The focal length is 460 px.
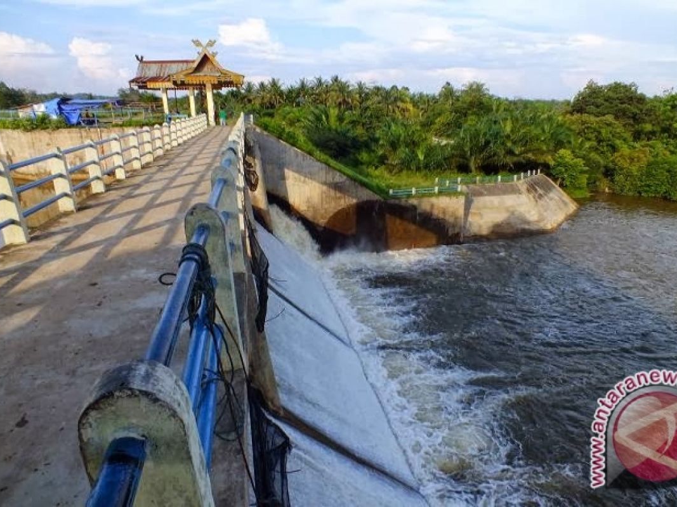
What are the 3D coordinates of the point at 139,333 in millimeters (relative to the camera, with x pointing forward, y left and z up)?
(4358, 1879, -752)

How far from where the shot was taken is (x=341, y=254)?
21536mm

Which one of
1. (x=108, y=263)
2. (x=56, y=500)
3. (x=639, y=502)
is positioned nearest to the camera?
(x=56, y=500)

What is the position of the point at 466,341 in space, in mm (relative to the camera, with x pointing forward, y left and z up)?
(13532, -3839, -2647)

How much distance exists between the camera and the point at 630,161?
129 ft

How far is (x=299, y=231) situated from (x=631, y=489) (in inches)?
592

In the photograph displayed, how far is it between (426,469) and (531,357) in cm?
581

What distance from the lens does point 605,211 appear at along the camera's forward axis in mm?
32170

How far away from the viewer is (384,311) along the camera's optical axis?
15.2m

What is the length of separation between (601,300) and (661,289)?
10.9ft

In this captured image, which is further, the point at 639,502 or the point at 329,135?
the point at 329,135

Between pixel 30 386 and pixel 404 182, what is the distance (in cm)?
2564

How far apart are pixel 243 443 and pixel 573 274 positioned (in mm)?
19669

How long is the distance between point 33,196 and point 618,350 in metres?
29.9

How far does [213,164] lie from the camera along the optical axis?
1520cm

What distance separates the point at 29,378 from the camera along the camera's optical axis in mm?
3752

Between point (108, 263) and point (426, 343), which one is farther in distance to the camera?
point (426, 343)

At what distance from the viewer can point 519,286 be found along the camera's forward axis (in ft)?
59.4

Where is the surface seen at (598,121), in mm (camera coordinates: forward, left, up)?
(42367, -24571, 12490)

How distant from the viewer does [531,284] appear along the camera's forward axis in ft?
60.4

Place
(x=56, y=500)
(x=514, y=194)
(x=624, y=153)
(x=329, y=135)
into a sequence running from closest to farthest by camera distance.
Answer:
(x=56, y=500)
(x=514, y=194)
(x=329, y=135)
(x=624, y=153)

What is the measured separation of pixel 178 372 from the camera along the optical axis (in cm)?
370

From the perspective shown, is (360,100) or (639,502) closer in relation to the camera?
(639,502)
